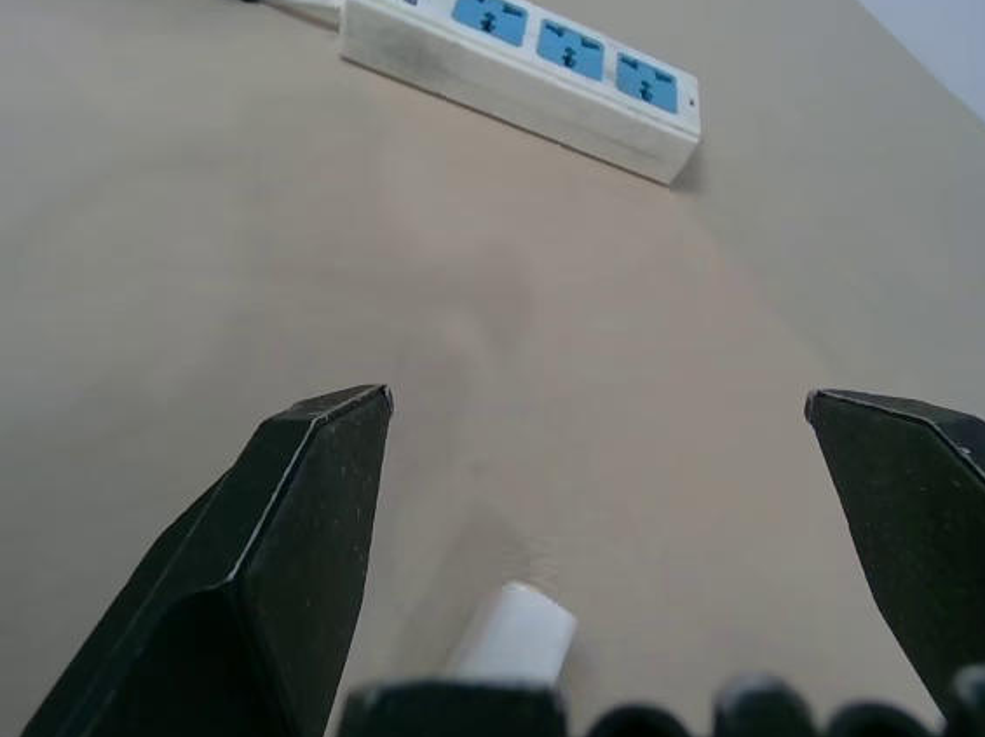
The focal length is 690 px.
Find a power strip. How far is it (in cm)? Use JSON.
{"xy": [424, 23], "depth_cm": 29.5}
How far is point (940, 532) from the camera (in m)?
0.072
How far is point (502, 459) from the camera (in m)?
0.239
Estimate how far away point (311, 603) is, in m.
0.070
